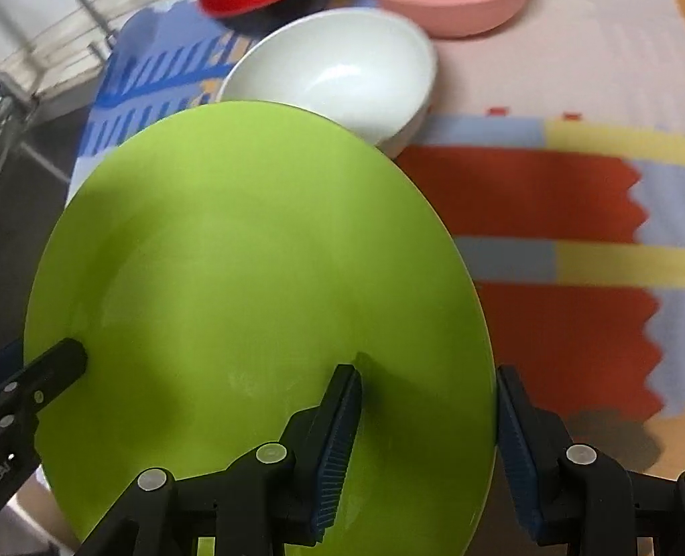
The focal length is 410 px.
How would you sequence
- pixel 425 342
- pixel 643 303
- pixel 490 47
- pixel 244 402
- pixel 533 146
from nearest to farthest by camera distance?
1. pixel 425 342
2. pixel 244 402
3. pixel 643 303
4. pixel 533 146
5. pixel 490 47

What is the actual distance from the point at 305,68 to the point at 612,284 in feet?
0.715

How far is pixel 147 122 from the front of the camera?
0.307 m

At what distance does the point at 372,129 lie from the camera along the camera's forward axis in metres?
0.238

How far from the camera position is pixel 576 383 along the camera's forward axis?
0.548 feet

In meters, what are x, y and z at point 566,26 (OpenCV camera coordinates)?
(0.154, -0.186, 0.228)

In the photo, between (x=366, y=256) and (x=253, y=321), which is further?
(x=253, y=321)

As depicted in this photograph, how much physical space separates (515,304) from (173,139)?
168 millimetres

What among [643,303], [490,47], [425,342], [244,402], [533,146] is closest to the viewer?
[425,342]

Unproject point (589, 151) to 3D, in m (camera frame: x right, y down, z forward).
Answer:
(0.139, -0.073, 0.198)

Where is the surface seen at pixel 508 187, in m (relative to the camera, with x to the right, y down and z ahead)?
(0.088, -0.049, 0.205)

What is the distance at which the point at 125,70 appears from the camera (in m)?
0.342

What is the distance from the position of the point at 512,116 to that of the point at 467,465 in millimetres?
203

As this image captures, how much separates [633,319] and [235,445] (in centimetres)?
18.7

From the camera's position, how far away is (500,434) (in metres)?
0.090

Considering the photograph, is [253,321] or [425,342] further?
[253,321]

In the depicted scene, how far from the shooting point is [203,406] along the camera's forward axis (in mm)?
141

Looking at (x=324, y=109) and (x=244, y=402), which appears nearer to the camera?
(x=244, y=402)

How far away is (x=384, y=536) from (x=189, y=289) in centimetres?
10.8

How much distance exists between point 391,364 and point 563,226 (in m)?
0.136

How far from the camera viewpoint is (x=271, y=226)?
13.6 cm

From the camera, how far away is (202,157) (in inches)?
5.52

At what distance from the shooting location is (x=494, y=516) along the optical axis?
6.28 inches
